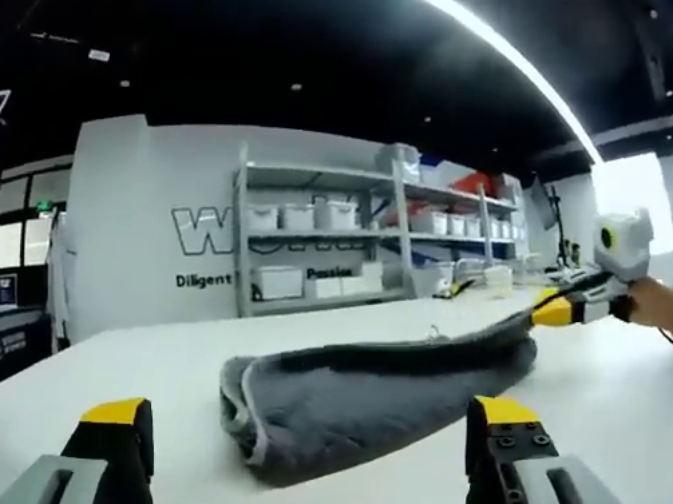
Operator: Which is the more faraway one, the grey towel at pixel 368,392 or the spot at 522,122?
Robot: spot at 522,122
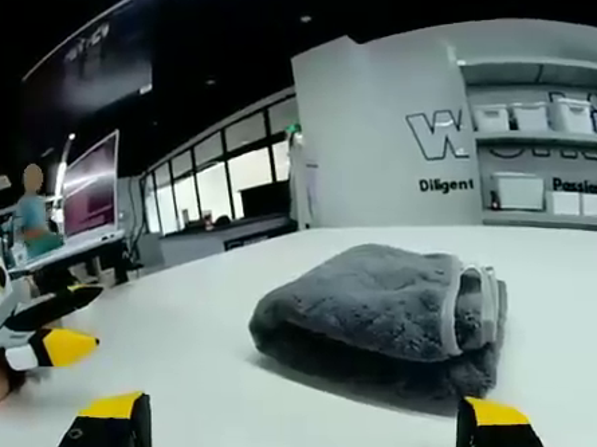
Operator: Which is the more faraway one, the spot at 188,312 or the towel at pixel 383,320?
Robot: spot at 188,312
